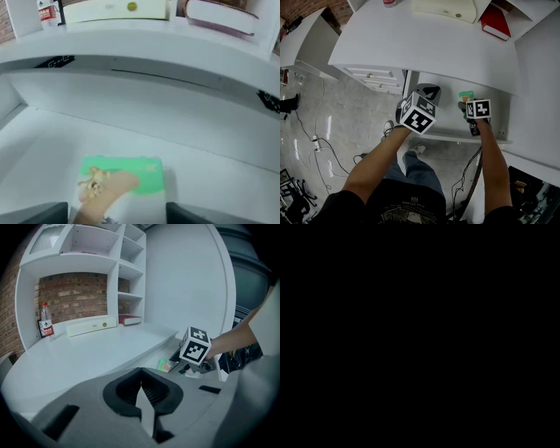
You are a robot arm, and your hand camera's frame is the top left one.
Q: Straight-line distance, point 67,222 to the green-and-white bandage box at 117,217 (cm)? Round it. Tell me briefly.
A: Roughly 3 cm in a straight line.
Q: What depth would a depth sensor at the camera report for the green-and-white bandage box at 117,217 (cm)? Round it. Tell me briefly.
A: Maybe 7 cm.
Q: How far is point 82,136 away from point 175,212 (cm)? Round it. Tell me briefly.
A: Best guess: 15 cm.
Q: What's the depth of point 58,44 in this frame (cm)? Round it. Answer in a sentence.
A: Its depth is about 8 cm.
